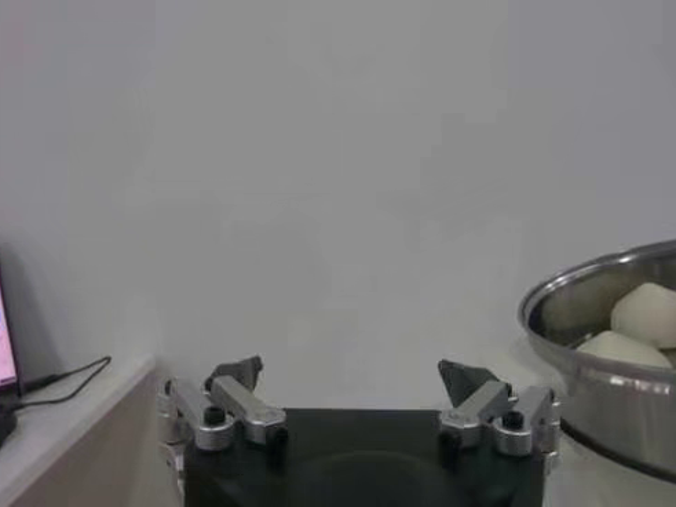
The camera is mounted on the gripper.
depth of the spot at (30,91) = 64.3 centimeters
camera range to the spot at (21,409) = 59.0 centimeters
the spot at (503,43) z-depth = 61.0 centimeters
